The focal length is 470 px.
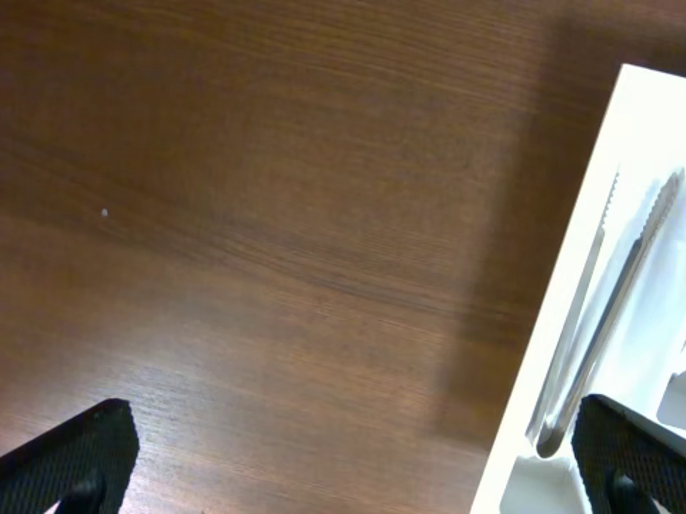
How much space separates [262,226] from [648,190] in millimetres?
289

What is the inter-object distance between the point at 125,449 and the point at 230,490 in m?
0.36

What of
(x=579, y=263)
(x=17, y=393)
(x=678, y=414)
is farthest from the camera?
(x=17, y=393)

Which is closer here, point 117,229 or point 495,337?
point 495,337

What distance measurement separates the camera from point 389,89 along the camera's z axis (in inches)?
13.42

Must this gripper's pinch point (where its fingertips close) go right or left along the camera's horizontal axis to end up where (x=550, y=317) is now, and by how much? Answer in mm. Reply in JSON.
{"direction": "right", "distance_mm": 135}

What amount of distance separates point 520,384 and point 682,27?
0.27 m

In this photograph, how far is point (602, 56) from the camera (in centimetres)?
31.8

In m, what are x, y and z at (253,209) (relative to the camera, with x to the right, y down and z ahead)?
(-0.070, -0.038, 0.369)

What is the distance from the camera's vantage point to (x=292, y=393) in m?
0.39

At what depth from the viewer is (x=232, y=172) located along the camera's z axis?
36.6 cm

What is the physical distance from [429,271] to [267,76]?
193 millimetres

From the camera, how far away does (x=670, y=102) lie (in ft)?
0.90

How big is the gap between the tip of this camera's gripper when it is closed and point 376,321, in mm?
276

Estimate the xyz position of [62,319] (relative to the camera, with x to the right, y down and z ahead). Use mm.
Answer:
(-243, 54, 407)

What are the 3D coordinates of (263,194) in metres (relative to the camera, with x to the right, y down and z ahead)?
(-0.062, -0.049, 0.366)

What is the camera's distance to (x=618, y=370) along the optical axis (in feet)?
1.11

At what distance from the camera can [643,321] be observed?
0.32 meters

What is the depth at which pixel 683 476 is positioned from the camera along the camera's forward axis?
0.208ft

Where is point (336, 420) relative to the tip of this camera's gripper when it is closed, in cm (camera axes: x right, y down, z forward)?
(-0.7, 10.3, 29.2)

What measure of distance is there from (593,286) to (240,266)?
0.27m

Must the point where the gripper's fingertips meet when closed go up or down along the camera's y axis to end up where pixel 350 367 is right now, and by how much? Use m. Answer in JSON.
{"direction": "down", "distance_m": 0.056}

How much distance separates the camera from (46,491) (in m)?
0.07

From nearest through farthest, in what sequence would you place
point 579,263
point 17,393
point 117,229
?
point 579,263 < point 117,229 < point 17,393

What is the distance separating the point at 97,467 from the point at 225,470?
36.3cm

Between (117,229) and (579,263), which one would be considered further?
(117,229)

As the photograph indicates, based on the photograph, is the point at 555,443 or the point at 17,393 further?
the point at 17,393
